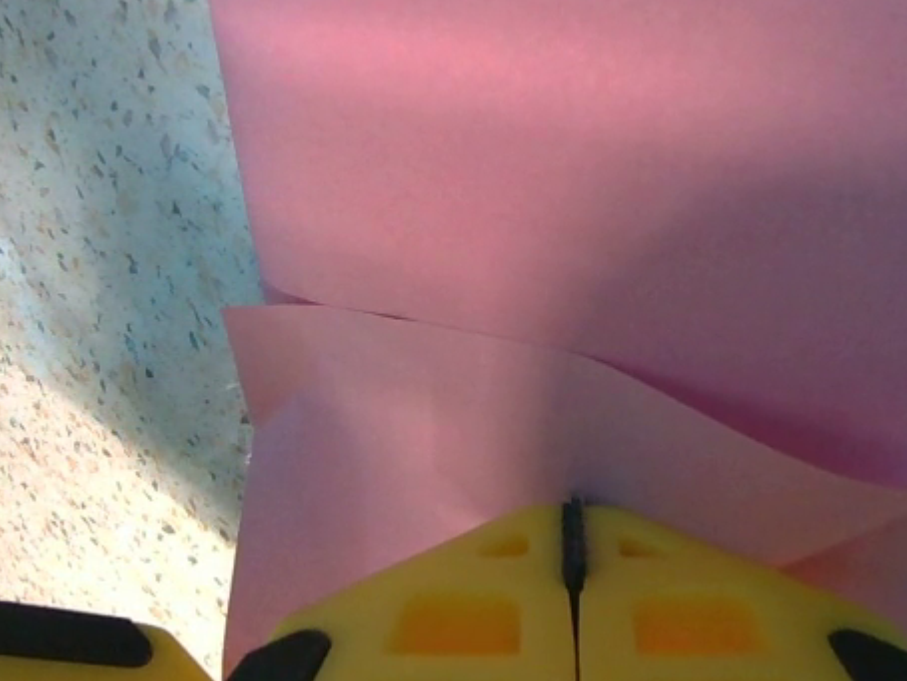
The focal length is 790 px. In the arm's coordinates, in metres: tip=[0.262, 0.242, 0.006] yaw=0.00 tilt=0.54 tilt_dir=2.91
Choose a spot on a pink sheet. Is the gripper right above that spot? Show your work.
Pink sheet: at (720, 104)
Spot straight below the gripper: (584, 540)
Error right in the picture: about 0.015 m
Error up in the picture: about 0.053 m
Picture right, in the arm's axes = (cos(yaw), sin(yaw)) = (cos(0.00), sin(0.00)) = (1.000, 0.000)
Picture up, in the arm's axes = (-sin(yaw), cos(yaw)) = (0.000, 1.000)
Move = error right * picture right + error up * picture up = 0.015 * (1.000, 0.000) + 0.053 * (0.000, 1.000) = (0.015, 0.053) m
Goal = tip + move = (0.262, 0.242) + (0.015, 0.053) = (0.277, 0.295) m
Length of the move = sqrt(0.015^2 + 0.053^2) = 0.055 m
Lined up (within 0.02 m)? 0.055 >= 0.02, so no
